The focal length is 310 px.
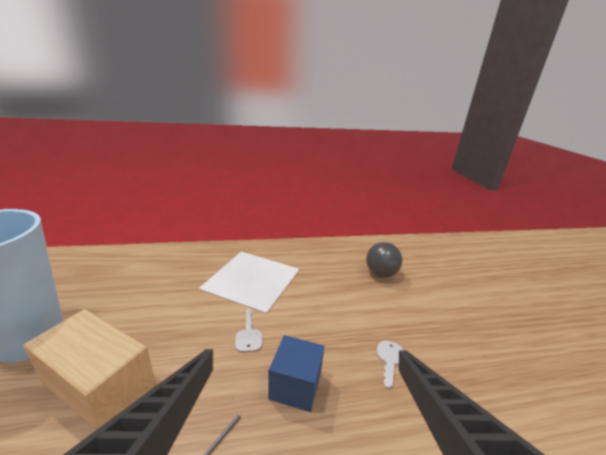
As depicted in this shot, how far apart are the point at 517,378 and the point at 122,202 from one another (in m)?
2.207

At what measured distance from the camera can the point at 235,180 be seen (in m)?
2.485

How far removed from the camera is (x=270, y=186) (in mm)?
2420

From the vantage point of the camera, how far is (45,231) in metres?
1.642

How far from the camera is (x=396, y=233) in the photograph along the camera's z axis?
185.9cm

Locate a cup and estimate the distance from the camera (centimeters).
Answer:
(22, 285), 24.0 centimeters

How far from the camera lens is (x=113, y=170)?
8.227ft

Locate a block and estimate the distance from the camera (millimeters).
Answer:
(295, 373), 232 millimeters

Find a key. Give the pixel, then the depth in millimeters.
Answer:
(389, 359), 285 millimeters

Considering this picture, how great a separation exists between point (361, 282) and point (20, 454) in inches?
12.84

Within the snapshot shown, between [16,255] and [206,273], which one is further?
[206,273]

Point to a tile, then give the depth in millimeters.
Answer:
(251,282), 374 millimeters

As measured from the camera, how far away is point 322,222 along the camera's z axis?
1935 mm

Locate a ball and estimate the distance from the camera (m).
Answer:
(384, 259), 0.375 m

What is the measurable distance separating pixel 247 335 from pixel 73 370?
13.5 cm

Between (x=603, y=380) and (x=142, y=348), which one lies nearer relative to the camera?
(x=142, y=348)

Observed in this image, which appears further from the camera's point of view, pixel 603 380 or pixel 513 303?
pixel 513 303

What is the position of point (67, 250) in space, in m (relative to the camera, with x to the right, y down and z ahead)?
(-0.309, 0.030, 0.413)

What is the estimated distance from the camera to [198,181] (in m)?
2.417

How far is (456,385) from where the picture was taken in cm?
27.0

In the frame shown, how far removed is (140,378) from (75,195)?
230.6cm

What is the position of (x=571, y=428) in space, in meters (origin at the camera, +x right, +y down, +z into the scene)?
(0.209, 0.157, 0.243)
